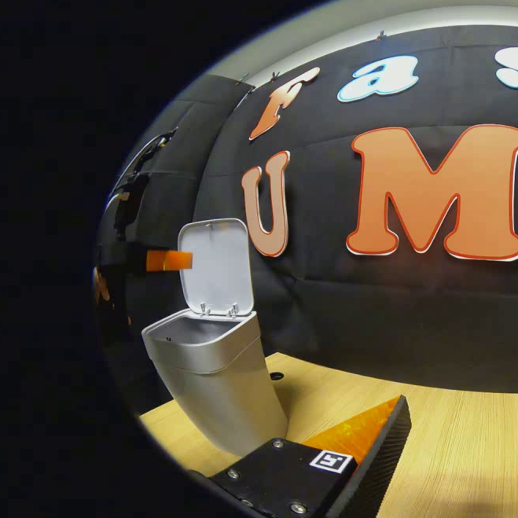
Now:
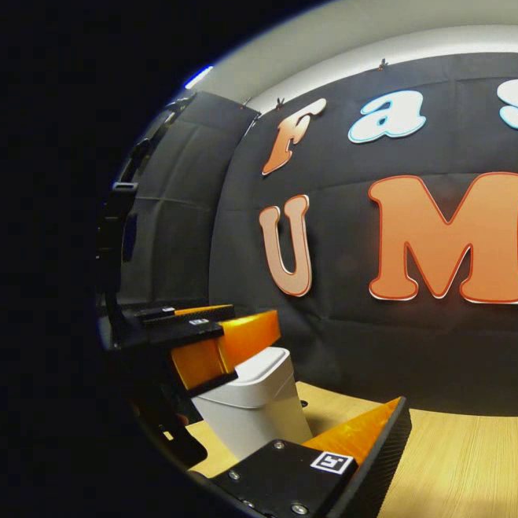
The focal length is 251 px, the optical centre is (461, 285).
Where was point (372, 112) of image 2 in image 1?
[365, 74]
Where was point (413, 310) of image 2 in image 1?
[392, 267]
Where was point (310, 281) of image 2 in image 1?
[286, 238]
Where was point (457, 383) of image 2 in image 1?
[439, 353]
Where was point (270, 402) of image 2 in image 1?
[228, 365]
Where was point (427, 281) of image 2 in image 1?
[409, 234]
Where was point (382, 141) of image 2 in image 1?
[371, 99]
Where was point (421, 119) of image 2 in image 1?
[414, 78]
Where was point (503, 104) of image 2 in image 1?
[500, 67]
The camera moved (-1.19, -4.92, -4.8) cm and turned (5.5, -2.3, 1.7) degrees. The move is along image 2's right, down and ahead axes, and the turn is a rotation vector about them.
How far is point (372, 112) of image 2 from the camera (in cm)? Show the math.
Match in image 1: (365, 74)
Lens distortion: too large to triangulate
Depth by eye ≈ 52.0 cm
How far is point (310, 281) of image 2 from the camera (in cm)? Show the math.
Match in image 1: (286, 238)
Lens distortion: too large to triangulate
Depth by eye ≈ 56.3 cm
